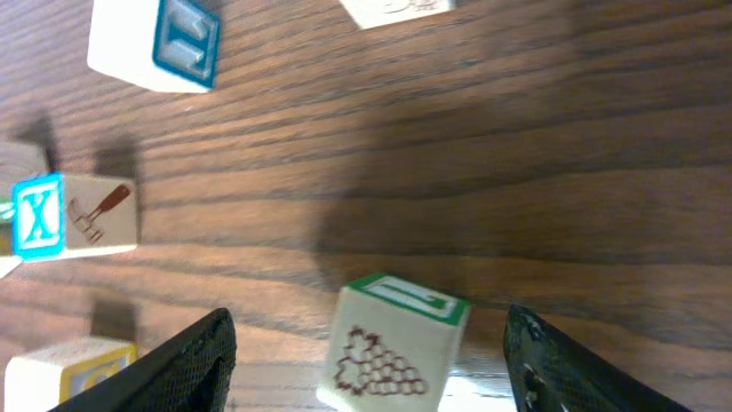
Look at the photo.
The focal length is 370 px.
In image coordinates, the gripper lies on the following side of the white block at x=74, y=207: right.
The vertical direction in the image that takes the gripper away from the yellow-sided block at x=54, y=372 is up.
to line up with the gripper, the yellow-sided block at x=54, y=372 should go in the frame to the right.
